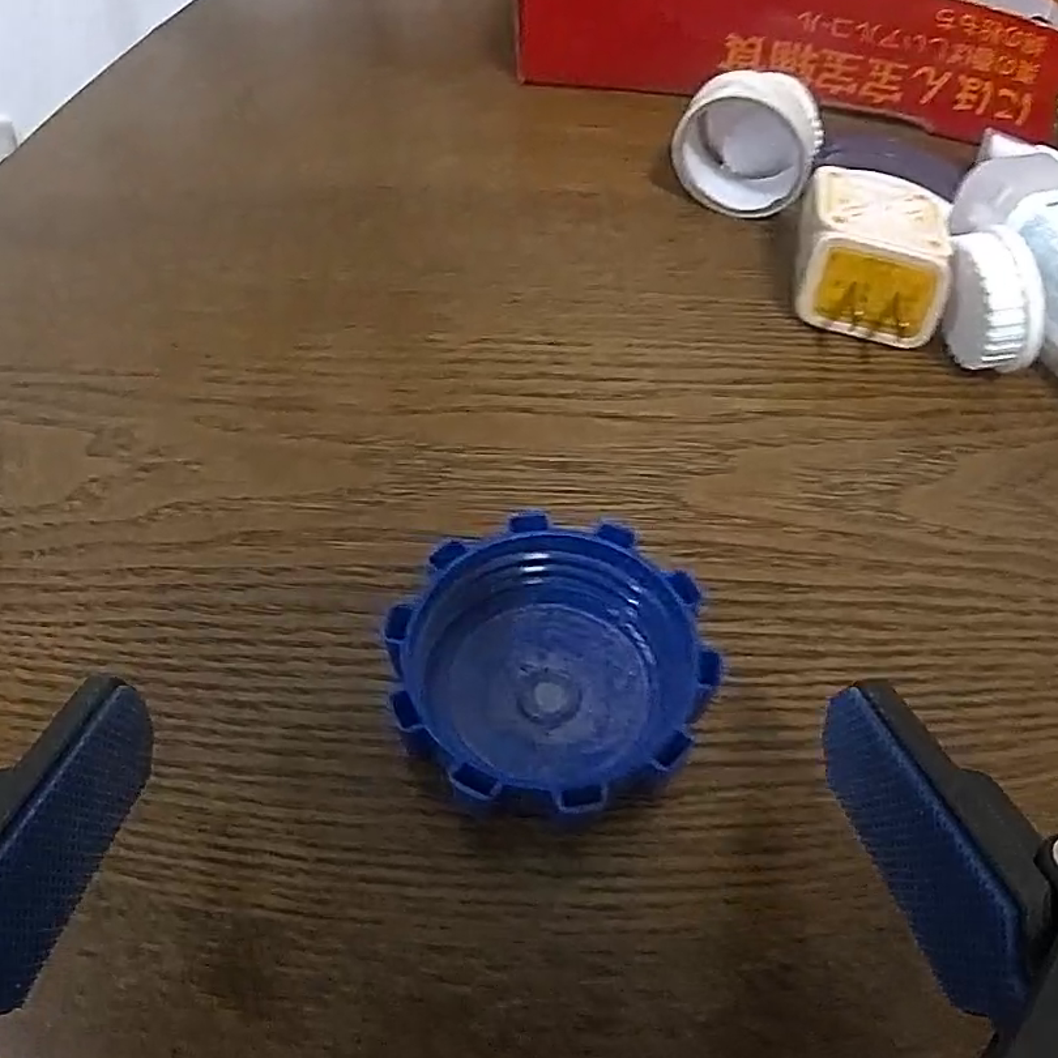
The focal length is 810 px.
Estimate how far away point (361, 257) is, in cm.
23.3
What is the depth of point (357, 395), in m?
0.193
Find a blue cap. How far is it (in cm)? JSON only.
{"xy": [553, 666], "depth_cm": 13.4}
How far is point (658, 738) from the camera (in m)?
0.114
